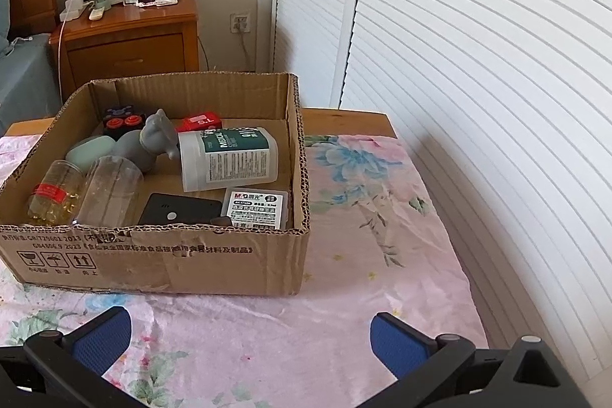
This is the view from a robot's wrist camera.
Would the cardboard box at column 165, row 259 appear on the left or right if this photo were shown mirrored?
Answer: right
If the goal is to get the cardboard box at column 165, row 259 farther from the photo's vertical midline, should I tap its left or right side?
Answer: right
